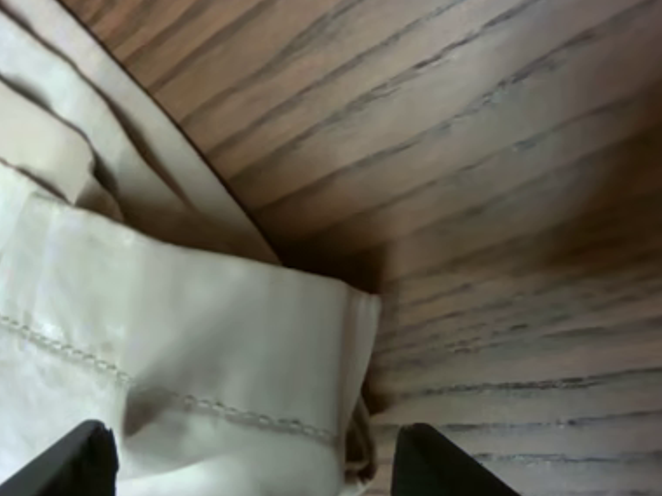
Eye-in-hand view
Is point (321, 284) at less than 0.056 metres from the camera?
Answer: nope
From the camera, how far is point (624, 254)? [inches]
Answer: ~4.4 inches
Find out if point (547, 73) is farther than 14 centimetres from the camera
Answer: nope
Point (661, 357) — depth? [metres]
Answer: ~0.116 metres
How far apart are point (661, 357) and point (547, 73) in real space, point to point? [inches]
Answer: ~2.3 inches
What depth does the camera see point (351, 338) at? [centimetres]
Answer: ~12.6 centimetres
